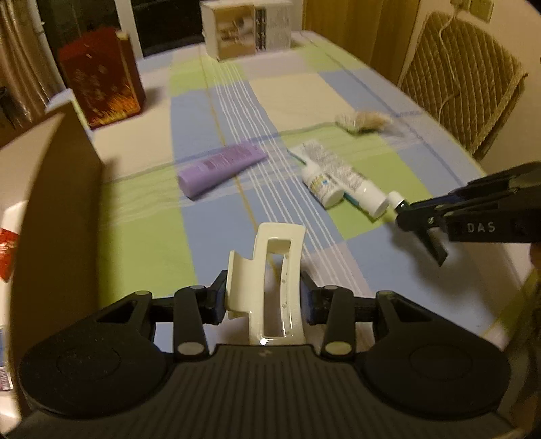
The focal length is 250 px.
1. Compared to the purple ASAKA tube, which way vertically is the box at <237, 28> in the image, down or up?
up
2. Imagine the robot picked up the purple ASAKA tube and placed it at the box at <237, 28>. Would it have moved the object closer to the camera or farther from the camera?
farther
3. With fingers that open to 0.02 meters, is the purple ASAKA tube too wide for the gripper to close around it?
yes
